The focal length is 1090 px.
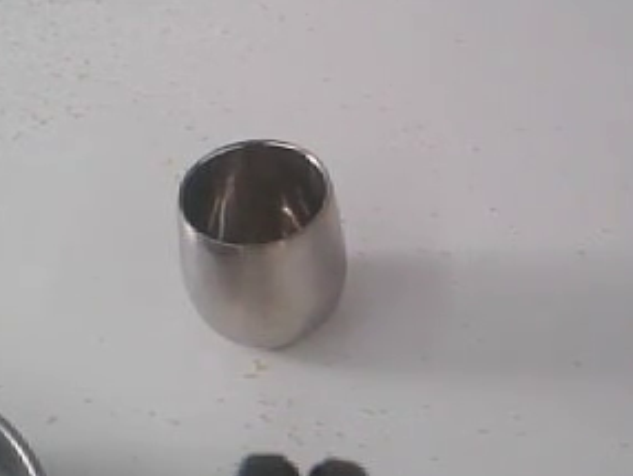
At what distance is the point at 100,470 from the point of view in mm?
464

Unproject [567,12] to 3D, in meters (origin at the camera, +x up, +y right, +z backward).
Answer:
(0.137, 0.152, -0.668)

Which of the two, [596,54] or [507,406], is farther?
[596,54]

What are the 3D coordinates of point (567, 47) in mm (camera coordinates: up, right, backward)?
(111, 147, -644)

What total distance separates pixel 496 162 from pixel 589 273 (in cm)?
8.9

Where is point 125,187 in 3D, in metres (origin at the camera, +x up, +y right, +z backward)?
(0.028, -0.104, -0.590)

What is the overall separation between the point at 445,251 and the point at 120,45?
0.881ft

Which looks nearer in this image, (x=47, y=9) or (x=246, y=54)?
(x=246, y=54)

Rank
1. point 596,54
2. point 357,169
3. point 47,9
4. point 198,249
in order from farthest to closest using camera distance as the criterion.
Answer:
point 47,9 → point 596,54 → point 357,169 → point 198,249

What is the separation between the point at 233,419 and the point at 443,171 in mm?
185

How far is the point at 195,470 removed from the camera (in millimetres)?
460

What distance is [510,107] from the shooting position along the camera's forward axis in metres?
0.609

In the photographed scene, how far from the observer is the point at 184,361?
501mm

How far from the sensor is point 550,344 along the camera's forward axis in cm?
49.2

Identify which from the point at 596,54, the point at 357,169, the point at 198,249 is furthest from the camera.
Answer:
the point at 596,54

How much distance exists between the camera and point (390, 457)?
17.97 inches

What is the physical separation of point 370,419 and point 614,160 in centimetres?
20.5

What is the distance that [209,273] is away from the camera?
464 millimetres

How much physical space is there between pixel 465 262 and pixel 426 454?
0.112 m

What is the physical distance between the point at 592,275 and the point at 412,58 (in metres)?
0.195

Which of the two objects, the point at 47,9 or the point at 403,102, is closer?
the point at 403,102

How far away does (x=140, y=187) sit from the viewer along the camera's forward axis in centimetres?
58.9

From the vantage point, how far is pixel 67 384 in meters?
0.497
